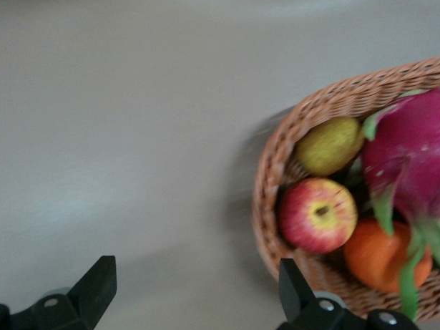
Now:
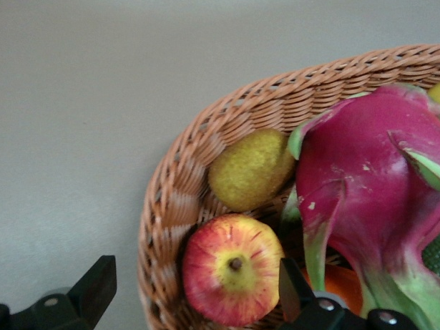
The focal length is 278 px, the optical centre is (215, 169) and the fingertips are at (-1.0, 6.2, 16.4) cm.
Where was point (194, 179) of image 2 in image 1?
[287, 152]
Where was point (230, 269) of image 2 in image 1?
[318, 214]
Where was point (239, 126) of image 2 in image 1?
[322, 114]
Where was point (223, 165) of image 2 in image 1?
[313, 142]
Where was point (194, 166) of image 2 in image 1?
[289, 143]
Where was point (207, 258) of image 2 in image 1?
[302, 207]
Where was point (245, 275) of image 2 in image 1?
[329, 219]
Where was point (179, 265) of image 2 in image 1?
[277, 212]
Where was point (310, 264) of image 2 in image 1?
[378, 211]
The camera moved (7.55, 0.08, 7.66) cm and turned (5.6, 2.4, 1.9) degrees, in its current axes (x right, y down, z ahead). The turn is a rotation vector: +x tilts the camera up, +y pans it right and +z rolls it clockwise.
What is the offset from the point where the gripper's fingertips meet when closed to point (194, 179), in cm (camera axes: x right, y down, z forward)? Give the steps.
In image 1: (287, 152)
Lens distortion: small
Corrected for the turn = (287, 152) rotated by (-5.6, -2.4, -1.9) degrees = (274, 177)
Parallax in x = 274 - 194 = 80 px
Pixels from centre = 274 - 215 = 59 px
Depth = (focal length * move right - pixels from centre * move ahead) / parallax = (278 * 7.55 - 59 * 7.66) / 80 = (2098.9 - 451.94) / 80 = 1646.96 / 80 = 20.6 cm
Right of the camera = (x - centre x) * depth / focal length = (194 - 215) * 20.6 / 278 = -1.6 cm
Down from the camera = (y - centre y) * depth / focal length = (179 - 169) * 20.6 / 278 = 0.7 cm
Offset = (right, down, depth) - fingertips = (-1.6, 0.7, 20.6) - (-1.0, 6.2, 16.4) = (-0.6, -5.5, 4.2) cm
Would the fingertips close on that exact spot? no
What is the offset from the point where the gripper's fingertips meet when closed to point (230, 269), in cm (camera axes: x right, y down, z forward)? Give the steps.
In image 1: (318, 214)
Lens distortion: small
Corrected for the turn = (318, 214) rotated by (-5.6, -2.4, -1.9) degrees = (309, 238)
Parallax in x = 309 - 230 = 79 px
Pixels from centre = 309 - 215 = 94 px
Depth = (focal length * move right - pixels from centre * move ahead) / parallax = (278 * 7.55 - 94 * 7.66) / 79 = (2098.9 - 720.04) / 79 = 1378.86 / 79 = 17.5 cm
Right of the camera = (x - centre x) * depth / focal length = (230 - 215) * 17.5 / 278 = 0.9 cm
Down from the camera = (y - centre y) * depth / focal length = (269 - 169) * 17.5 / 278 = 6.3 cm
Offset = (right, down, depth) - fingertips = (0.9, 6.3, 17.5) - (-1.0, 6.2, 16.4) = (1.9, 0.1, 1.1) cm
Would the fingertips close on that exact spot? maybe
